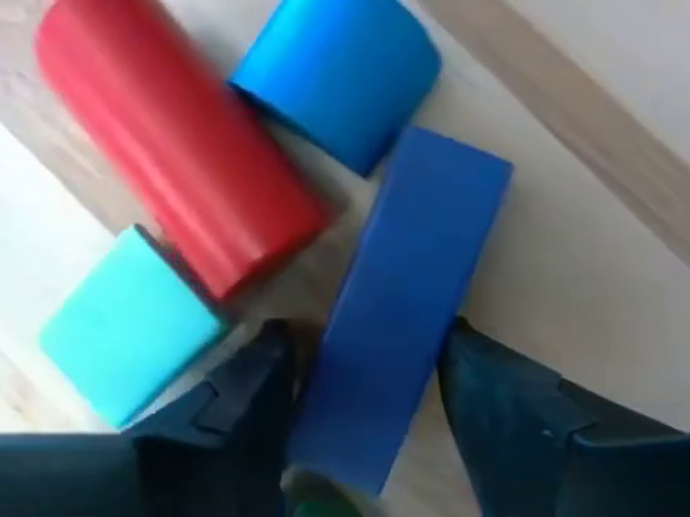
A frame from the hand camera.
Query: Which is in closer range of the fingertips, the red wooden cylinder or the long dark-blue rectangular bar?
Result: the long dark-blue rectangular bar
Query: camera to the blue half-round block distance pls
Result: approx. 3.5 in
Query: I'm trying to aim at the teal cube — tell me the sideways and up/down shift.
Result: left: 2.0 in, up: 0.4 in
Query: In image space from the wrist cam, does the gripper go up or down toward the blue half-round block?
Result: up
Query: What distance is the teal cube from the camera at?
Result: approx. 3.8 in
